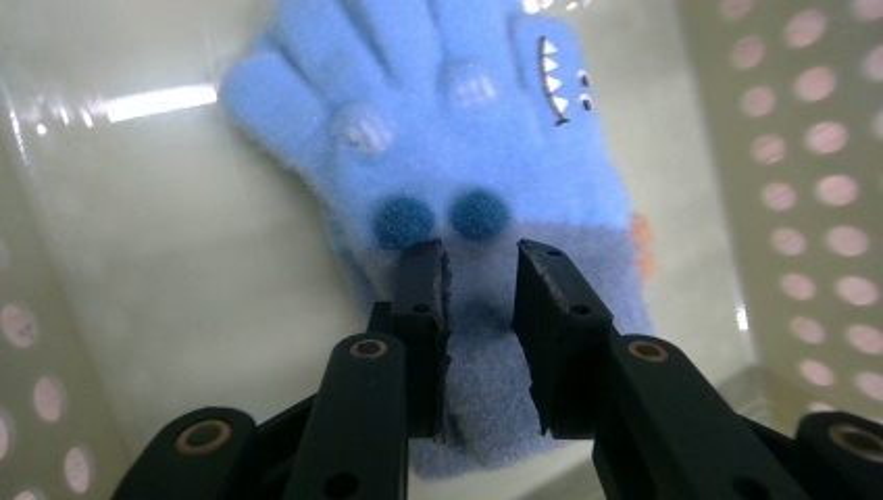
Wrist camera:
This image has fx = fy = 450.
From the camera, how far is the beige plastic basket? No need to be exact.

113 millimetres.

